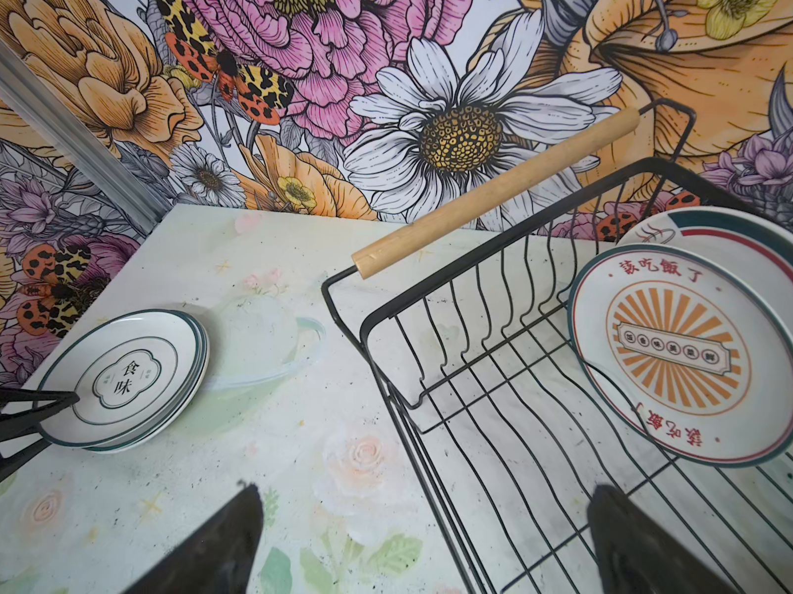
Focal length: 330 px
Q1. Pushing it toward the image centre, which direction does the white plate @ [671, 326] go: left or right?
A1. left

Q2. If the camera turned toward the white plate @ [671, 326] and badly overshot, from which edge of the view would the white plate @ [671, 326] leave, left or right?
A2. left

